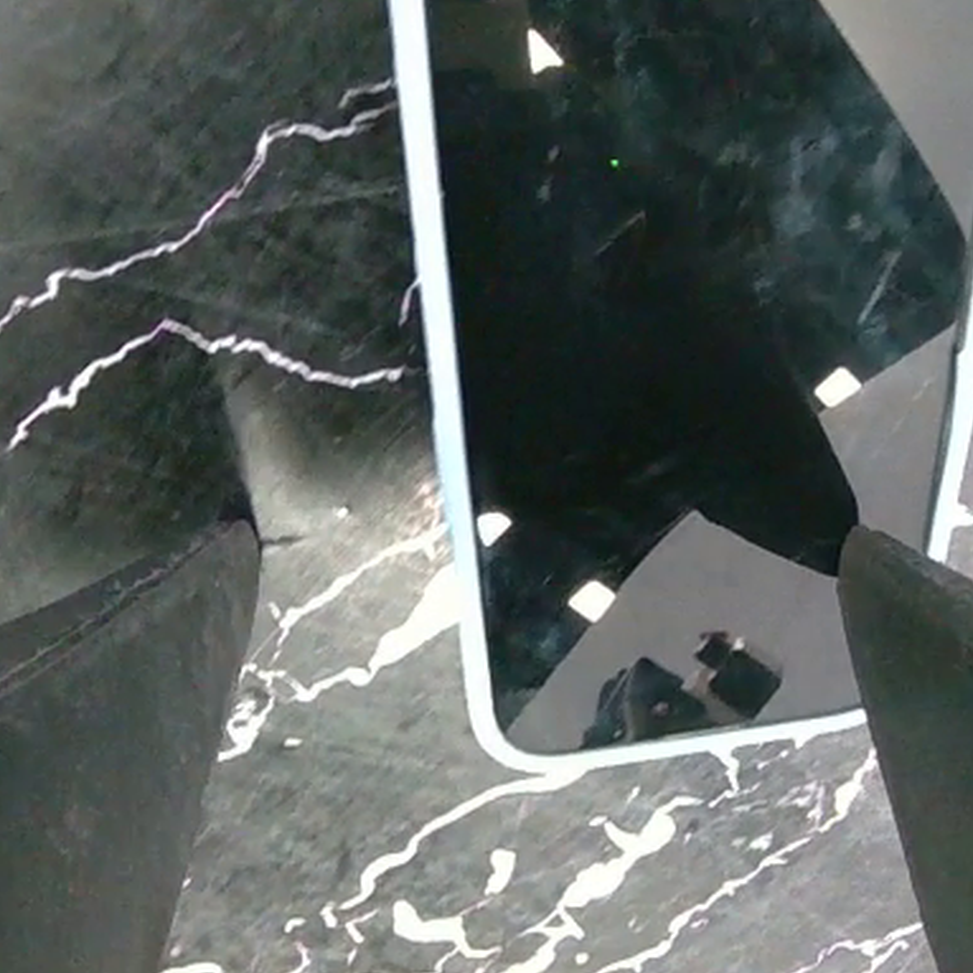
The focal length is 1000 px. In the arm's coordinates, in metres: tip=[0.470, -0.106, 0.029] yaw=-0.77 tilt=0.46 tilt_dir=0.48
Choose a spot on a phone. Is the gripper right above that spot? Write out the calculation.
Phone: at (715, 54)
Where the gripper would land: (545, 553)
Error right in the image: about 0.019 m
Error up in the image: about 0.070 m
Image right, in the arm's axes = (cos(yaw), sin(yaw)) = (cos(-0.77), sin(-0.77)) = (0.718, -0.696)
Image up, in the arm's axes = (-sin(yaw), cos(yaw)) = (0.696, 0.718)
Move = error right * image right + error up * image up = 0.019 * (0.718, -0.696) + 0.070 * (0.696, 0.718) = (0.062, 0.037) m
New position = tip + move = (0.470, -0.106) + (0.062, 0.037) = (0.532, -0.069) m
Distance to move = sqrt(0.062^2 + 0.037^2) = 0.072 m
Lined up (within 0.02 m)? 0.072 >= 0.02, so no
